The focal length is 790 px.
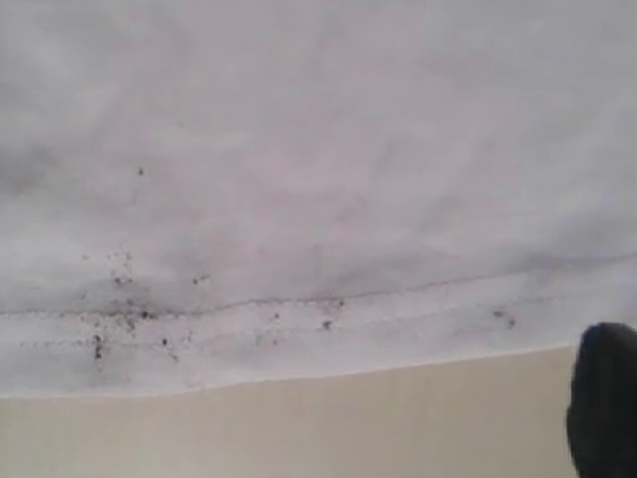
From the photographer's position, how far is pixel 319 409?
19.0 cm

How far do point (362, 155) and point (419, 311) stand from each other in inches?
1.53

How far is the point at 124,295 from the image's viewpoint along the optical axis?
16.2cm

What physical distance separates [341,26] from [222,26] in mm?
24

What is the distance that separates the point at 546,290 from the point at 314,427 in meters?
0.06

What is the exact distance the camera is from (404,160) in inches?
6.60

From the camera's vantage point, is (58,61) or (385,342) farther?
(385,342)

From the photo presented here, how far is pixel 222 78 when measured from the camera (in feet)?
0.50

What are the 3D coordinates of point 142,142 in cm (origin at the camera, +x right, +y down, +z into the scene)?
(-3.4, -1.9, 15.2)

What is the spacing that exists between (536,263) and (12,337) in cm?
11.6

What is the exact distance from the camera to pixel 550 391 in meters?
0.21

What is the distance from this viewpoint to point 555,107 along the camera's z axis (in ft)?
0.57

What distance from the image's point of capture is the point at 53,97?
0.474 feet

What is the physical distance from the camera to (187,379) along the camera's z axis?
17.1 centimetres

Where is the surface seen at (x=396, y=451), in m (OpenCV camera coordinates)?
(0.018, 0.051, 0.201)

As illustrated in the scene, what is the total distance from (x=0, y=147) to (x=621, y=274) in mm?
142

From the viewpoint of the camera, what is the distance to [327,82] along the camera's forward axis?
0.515ft

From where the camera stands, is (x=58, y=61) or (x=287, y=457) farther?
(x=287, y=457)

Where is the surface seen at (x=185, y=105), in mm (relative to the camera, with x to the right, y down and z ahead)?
(-26, -26, 151)

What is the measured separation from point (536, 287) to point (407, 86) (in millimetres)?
60
